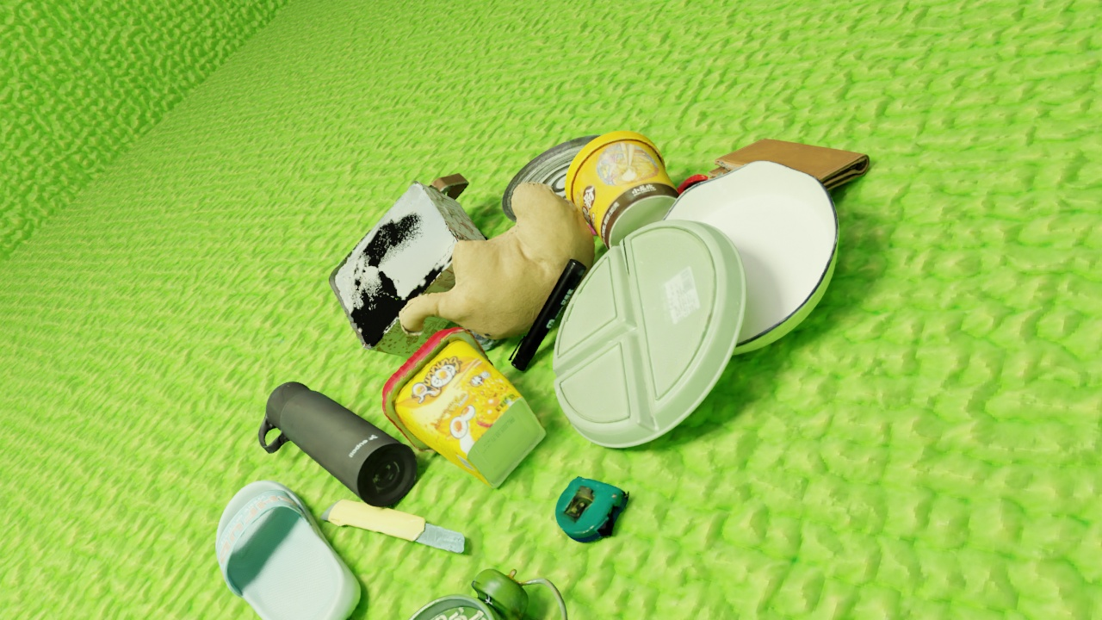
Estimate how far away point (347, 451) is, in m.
0.830
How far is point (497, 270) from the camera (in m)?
0.803
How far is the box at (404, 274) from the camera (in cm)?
98.1
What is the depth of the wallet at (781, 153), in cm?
82.8
